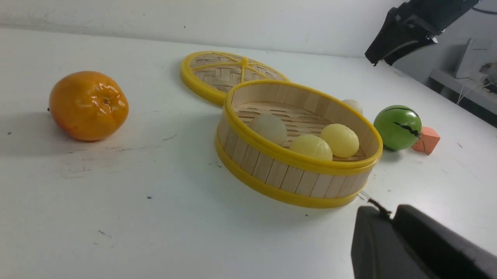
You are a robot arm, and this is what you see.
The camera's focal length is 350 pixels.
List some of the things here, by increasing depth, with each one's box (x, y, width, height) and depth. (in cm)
- orange pumpkin: [49, 71, 80, 70], 37.9 cm
- round bamboo steamer basket: [215, 80, 167, 128], 40.7 cm
- pale yellow ball: [289, 134, 44, 26], 43.3 cm
- pale yellow ball: [321, 124, 39, 34], 48.0 cm
- green round object: [374, 105, 48, 46], 57.8 cm
- woven bamboo lid: [181, 51, 107, 55], 62.5 cm
- orange block: [412, 126, 28, 29], 63.3 cm

